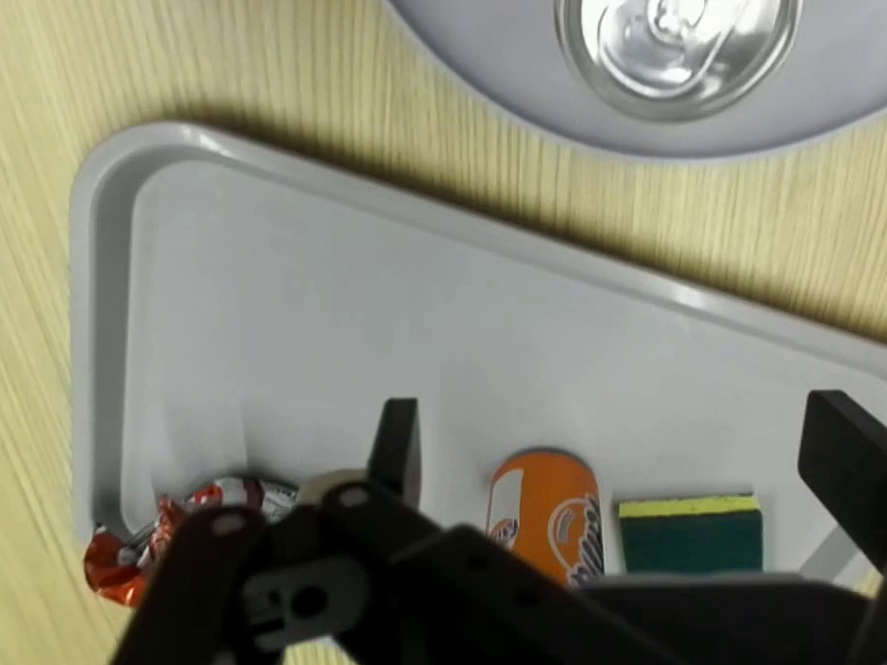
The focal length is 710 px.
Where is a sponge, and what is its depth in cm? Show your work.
Position in the image: (690, 540)
Endpoints: (619, 539), (763, 531)
Size in pixels = sqrt((763 - 619)^2 + (539 - 531)^2) = 144 px
Physical size ≈ 7.2 cm
Depth = focal length * physical size / size in pixels = 710 * 7.2 / 144 = 35.5 cm
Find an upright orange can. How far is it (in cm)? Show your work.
Position in the image: (542, 510)
Endpoints: (487, 516), (601, 516)
Size in pixels = 601 - 487 = 114 px
Physical size ≈ 5.4 cm
Depth = focal length * physical size / size in pixels = 710 * 5.4 / 114 = 33.6 cm
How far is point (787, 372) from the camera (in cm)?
32.2
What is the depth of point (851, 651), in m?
0.076
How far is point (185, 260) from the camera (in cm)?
32.0
